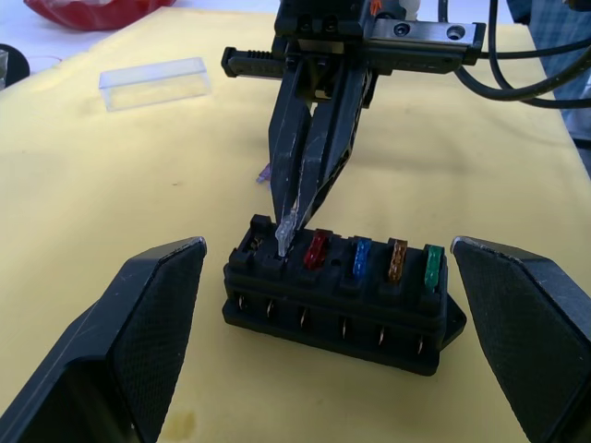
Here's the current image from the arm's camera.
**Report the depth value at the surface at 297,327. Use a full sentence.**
The surface at 297,327 is at a depth of 16.0 centimetres.

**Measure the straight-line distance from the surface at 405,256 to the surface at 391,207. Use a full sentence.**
The 3D distance between the surface at 405,256 and the surface at 391,207 comes to 7.6 centimetres.

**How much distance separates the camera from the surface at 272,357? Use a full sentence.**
The distance from the camera to the surface at 272,357 is 16.3 centimetres.

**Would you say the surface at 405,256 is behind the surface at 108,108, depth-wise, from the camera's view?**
no

